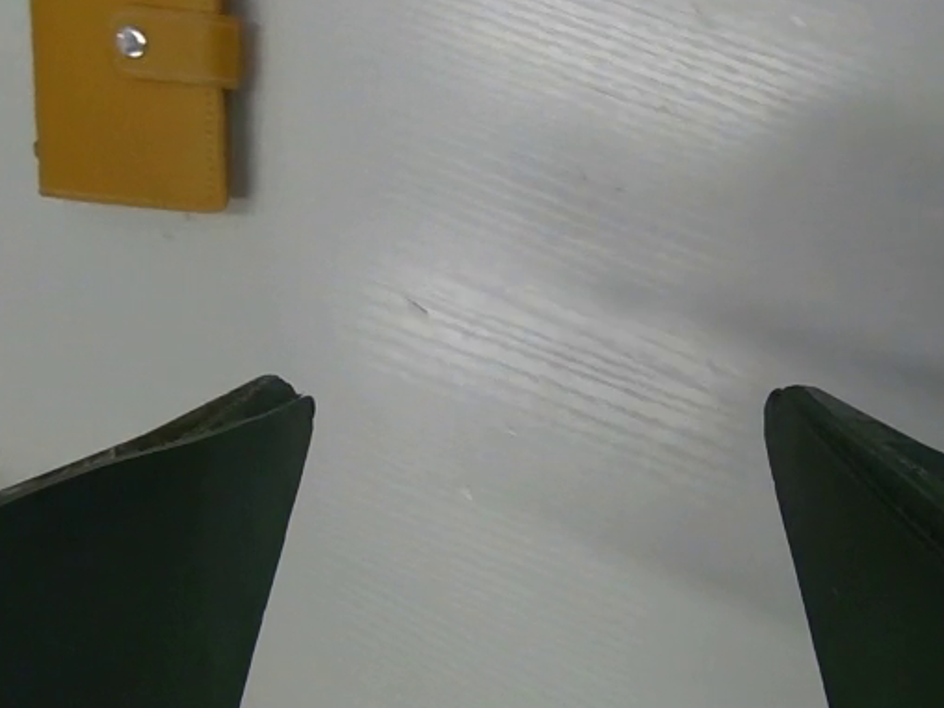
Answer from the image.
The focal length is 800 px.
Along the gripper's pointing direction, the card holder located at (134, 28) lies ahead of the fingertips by 14.1 centimeters.
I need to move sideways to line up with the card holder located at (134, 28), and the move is 12.7 centimeters left.
